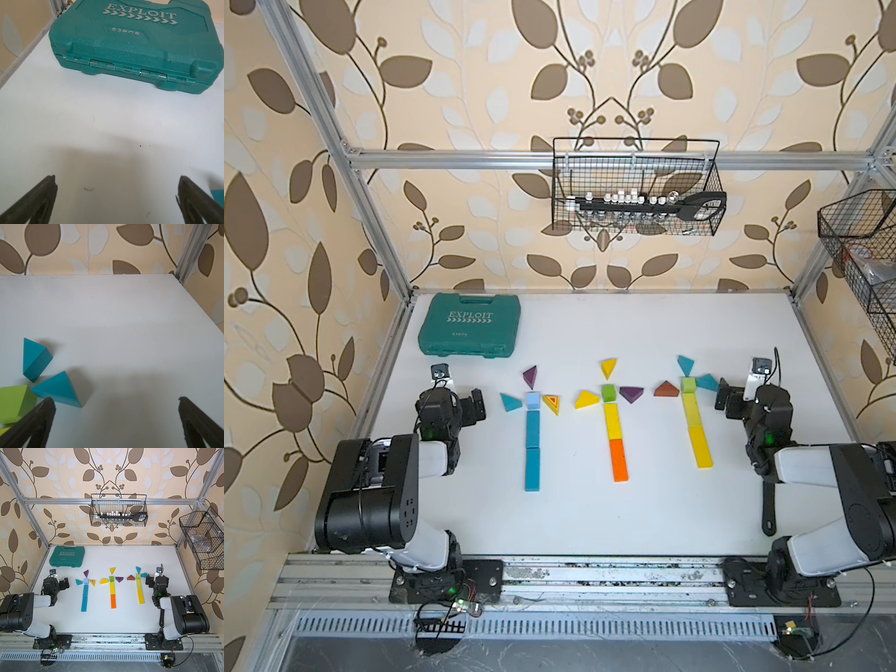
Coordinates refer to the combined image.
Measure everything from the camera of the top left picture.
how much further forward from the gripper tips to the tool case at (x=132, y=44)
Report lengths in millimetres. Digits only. 118
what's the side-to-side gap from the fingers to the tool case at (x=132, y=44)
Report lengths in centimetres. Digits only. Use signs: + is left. -1.9
